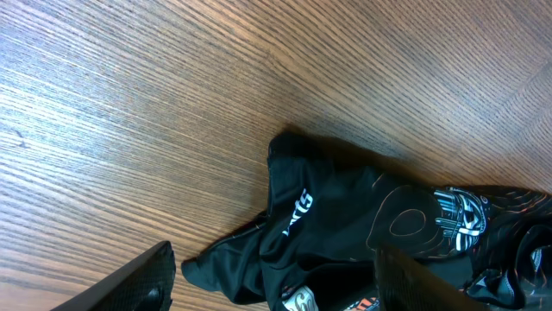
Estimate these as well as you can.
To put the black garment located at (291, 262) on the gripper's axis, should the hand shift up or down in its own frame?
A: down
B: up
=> A
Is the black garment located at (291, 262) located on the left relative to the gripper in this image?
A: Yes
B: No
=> B
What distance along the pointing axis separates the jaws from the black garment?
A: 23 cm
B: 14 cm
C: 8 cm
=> C
